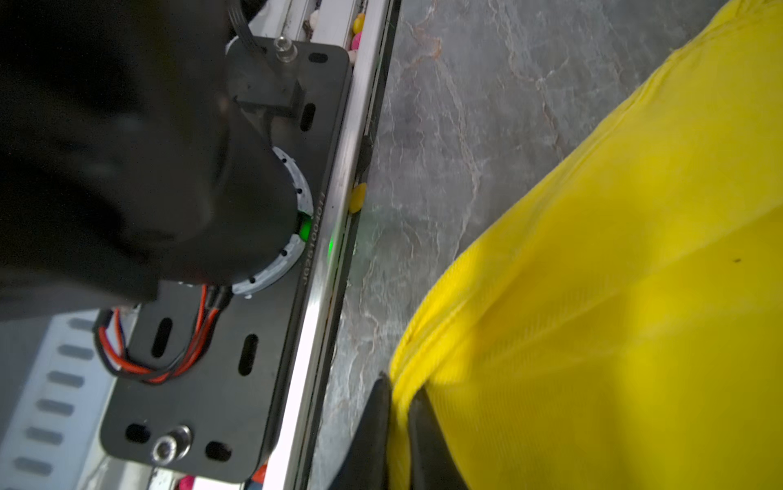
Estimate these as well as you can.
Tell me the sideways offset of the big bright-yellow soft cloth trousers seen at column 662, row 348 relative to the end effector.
right 11.2 cm

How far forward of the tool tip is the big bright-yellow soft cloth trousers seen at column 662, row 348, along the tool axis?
2.2 cm

